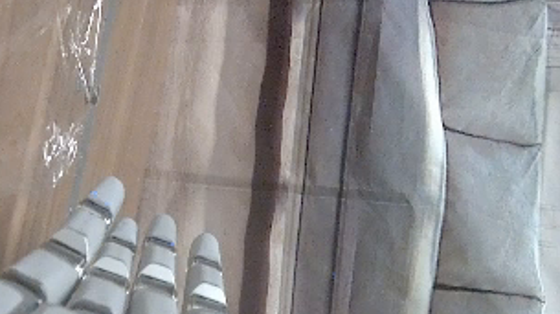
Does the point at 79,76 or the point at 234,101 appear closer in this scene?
the point at 79,76

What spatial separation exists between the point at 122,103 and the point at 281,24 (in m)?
0.30

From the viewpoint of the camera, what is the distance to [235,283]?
0.52 meters

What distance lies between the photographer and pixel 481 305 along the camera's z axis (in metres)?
0.55

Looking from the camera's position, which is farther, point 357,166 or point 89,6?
point 357,166

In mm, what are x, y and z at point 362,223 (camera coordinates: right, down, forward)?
(101, 82, 556)

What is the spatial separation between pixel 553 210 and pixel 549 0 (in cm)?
26.1

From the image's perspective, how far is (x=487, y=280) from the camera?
1.815 ft

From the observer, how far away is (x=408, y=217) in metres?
0.56

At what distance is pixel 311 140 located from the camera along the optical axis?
1.873 ft

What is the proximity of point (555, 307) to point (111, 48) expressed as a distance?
608 millimetres

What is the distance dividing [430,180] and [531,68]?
21.5 centimetres

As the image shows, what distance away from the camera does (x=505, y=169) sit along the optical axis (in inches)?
24.40

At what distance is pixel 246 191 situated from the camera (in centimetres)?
55.2

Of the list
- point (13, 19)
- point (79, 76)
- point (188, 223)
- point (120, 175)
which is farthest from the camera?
point (188, 223)

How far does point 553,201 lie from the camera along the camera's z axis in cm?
62.9

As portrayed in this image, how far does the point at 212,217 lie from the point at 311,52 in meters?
0.24

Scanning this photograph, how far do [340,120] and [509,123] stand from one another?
22.7cm

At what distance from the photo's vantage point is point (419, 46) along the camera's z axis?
61.1 centimetres

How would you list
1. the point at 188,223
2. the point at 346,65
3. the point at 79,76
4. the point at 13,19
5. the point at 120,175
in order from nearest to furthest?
the point at 13,19 < the point at 79,76 < the point at 120,175 < the point at 188,223 < the point at 346,65

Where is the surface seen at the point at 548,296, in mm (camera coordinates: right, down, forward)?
(330, 170, 588)

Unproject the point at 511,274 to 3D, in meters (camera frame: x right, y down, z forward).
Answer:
(0.275, 0.139, 0.565)
